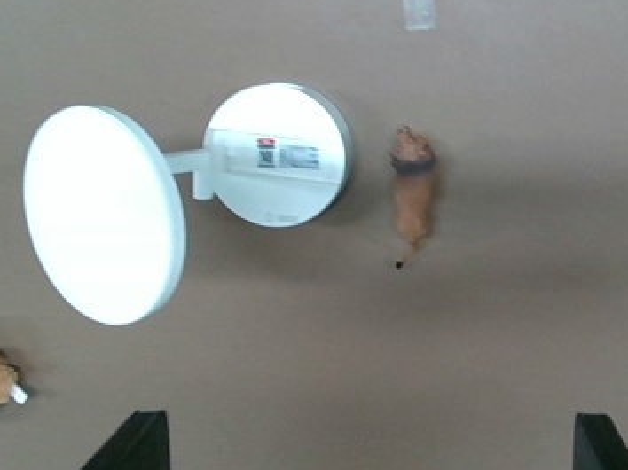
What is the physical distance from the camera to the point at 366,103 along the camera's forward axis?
57.2 cm

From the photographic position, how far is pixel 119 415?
0.703 metres

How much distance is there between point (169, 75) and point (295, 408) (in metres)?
0.320

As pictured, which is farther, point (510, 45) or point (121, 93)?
point (121, 93)

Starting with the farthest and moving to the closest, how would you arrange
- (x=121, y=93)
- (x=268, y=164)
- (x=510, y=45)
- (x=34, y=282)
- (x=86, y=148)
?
(x=34, y=282) → (x=121, y=93) → (x=268, y=164) → (x=510, y=45) → (x=86, y=148)

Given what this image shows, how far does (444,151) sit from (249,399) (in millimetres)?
294

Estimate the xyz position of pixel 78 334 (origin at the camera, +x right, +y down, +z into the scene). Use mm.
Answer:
(-215, 90, 690)

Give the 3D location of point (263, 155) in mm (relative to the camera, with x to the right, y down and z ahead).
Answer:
(-40, -67, 578)

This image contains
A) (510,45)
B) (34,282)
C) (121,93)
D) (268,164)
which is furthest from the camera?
(34,282)

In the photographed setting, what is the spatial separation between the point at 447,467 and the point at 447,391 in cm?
7.5

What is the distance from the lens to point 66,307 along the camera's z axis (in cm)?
68.6

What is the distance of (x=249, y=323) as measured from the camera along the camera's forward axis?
0.648 m

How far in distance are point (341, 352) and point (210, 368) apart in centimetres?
12.5

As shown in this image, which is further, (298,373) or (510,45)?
(298,373)

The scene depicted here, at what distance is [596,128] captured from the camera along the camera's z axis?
532 mm

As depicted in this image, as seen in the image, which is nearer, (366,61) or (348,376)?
(366,61)

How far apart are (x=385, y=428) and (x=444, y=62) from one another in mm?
333

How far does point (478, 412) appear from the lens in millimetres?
619

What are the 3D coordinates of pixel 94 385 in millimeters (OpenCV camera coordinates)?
(-203, 140, 701)

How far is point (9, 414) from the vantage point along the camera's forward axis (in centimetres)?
73.0

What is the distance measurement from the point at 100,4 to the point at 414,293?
0.367m

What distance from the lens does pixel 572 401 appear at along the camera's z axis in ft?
1.954

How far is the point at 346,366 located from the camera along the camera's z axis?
2.088 ft
